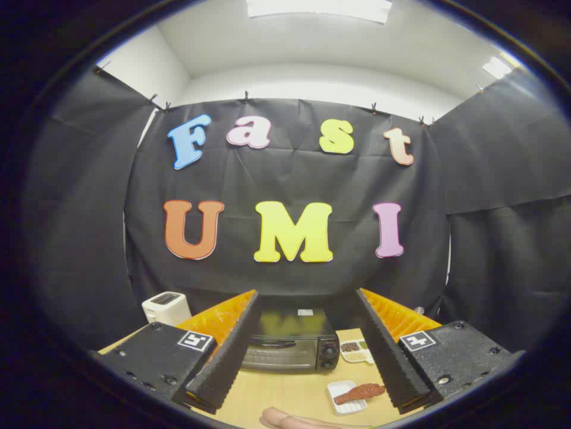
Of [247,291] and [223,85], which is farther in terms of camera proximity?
[223,85]

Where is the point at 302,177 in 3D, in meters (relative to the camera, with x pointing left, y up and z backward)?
(-0.077, 0.197, -0.884)

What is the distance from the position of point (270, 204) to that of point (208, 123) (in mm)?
669

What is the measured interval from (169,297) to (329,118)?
131.3 centimetres

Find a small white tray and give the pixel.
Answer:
[353,407]

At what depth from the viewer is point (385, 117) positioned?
0.94 meters

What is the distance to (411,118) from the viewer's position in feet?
3.03

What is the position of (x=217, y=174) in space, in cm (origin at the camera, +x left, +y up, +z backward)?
(33.5, 22.3, -88.1)

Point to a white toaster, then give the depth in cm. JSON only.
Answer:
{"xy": [166, 307], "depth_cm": 52.8}

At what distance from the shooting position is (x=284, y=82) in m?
0.99

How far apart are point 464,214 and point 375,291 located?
664mm

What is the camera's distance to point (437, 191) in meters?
0.82

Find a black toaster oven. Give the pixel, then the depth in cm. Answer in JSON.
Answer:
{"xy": [291, 342], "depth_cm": 37.2}

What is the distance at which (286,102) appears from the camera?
94.9 cm

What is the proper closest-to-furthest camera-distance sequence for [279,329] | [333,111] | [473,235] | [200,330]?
[200,330] → [279,329] → [473,235] → [333,111]

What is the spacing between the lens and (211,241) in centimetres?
82.4

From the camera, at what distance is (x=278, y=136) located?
92.0 centimetres

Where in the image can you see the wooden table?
[286,393]

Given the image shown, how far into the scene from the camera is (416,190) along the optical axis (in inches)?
32.96

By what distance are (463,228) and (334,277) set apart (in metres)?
0.75

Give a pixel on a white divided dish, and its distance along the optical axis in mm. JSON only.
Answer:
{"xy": [356, 350], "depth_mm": 486}
